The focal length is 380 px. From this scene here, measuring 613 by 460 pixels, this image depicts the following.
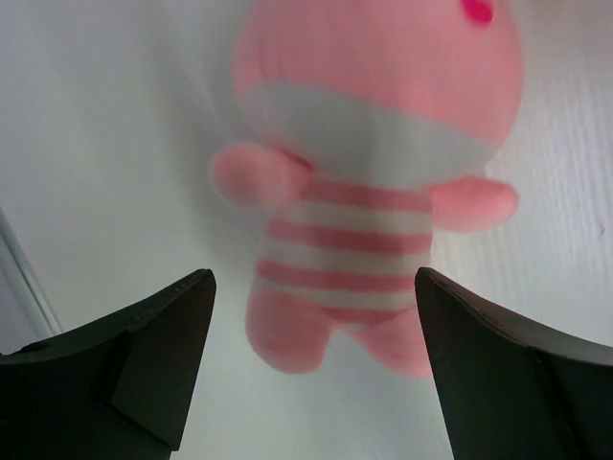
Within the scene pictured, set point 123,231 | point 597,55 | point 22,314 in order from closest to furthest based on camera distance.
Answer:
point 597,55 < point 123,231 < point 22,314

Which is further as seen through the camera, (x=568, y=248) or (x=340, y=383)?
(x=340, y=383)

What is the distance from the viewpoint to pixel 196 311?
0.420 ft

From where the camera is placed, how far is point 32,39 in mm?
214

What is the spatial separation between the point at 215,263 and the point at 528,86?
0.651 feet

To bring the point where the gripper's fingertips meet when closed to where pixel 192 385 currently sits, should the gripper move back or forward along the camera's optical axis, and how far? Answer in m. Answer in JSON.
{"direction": "back", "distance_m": 0.026}

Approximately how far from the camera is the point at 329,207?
192 mm

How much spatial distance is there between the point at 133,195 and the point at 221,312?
9.2 centimetres

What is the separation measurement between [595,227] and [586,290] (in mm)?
37

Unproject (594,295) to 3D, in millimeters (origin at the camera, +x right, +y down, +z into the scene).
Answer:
(158, 36, 207)

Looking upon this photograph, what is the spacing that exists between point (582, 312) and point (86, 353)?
0.796ft

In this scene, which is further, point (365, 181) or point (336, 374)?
point (336, 374)

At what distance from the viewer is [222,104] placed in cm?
20.8

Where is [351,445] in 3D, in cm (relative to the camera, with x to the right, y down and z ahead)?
(2.8, 14.8, 25.6)

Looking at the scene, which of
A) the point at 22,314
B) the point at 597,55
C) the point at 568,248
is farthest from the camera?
the point at 22,314

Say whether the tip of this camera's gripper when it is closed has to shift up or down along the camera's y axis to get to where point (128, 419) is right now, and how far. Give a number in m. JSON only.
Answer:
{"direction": "down", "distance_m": 0.023}

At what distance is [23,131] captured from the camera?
0.23 meters

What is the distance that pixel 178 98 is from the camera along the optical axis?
0.21m

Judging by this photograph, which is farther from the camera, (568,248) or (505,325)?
(568,248)

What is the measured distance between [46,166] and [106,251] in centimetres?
6.5

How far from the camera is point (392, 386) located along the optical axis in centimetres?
23.9

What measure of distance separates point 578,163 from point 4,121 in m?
0.33

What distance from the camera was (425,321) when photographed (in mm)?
137

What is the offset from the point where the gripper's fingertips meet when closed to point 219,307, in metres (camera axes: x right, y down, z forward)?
(-0.060, 0.031, 0.093)

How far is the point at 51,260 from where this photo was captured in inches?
9.95

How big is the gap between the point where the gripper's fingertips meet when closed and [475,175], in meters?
0.10

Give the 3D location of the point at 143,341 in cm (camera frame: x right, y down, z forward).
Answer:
(-4.1, 2.7, 9.0)
